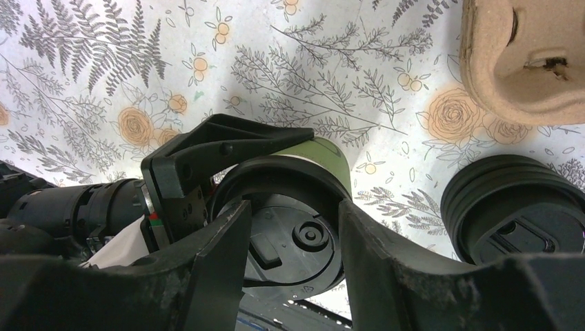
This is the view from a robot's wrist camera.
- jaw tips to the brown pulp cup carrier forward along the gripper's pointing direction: 9.7 cm.
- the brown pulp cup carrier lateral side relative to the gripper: Right.
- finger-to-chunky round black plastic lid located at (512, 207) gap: 14.6 cm.
